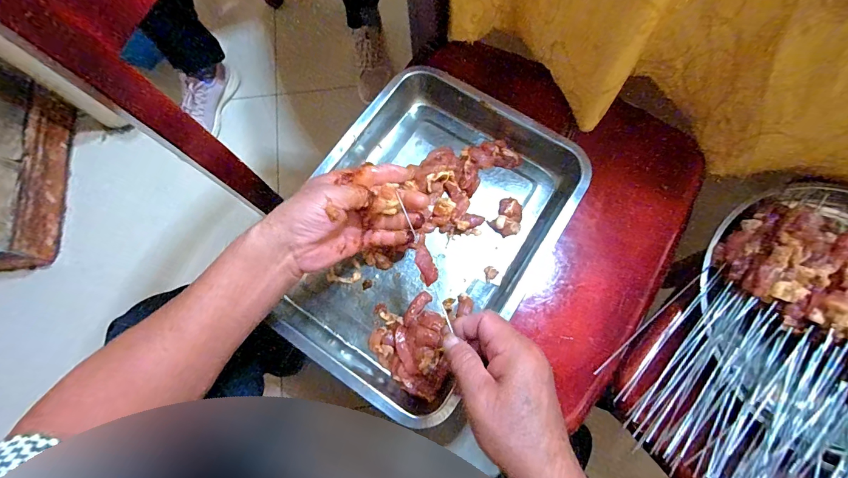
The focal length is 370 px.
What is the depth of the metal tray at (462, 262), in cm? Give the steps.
Edges: (501, 101), (332, 375)
True size ≈ 36.1 cm
Size in pixels = √((501 − 332)² + (375 − 101)²) = 322 px
Distance from the camera = focal length × true size / size in pixels = 370 × 36.1 / 322 = 41.5 cm
